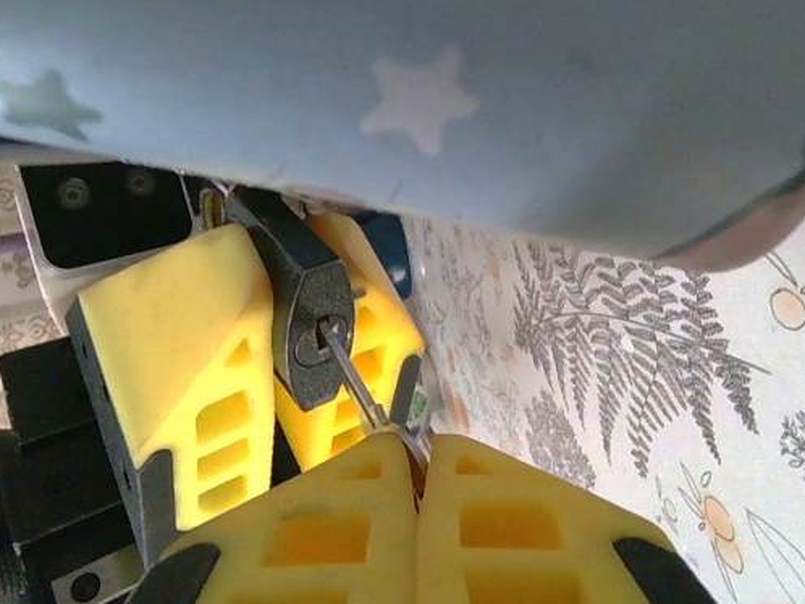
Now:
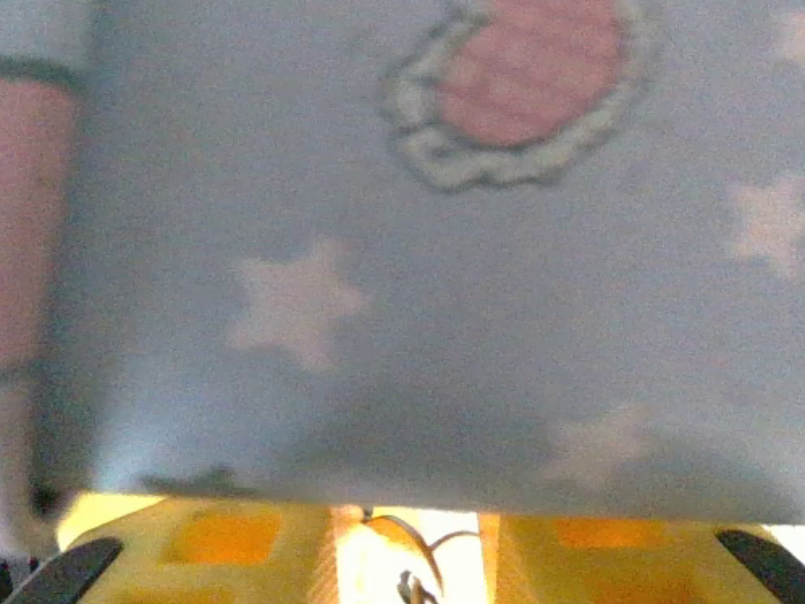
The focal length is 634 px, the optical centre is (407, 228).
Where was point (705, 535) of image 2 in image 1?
on the gripper
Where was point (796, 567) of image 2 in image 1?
on the gripper
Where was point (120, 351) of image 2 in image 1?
moved
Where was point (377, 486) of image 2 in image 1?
moved
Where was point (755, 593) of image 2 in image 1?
on the gripper
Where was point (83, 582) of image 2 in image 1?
on the gripper
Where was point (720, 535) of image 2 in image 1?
on the gripper
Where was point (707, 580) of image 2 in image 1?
on the gripper
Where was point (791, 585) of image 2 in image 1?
on the gripper
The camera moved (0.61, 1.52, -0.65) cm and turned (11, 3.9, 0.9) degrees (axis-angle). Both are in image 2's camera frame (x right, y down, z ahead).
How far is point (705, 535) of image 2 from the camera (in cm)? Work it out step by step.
In image 1: it moves with the camera, so can't triangulate
Depth ≈ 6.3 cm
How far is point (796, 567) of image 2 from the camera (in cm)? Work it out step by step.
In image 1: it moves with the camera, so can't triangulate
Depth ≈ 5.7 cm
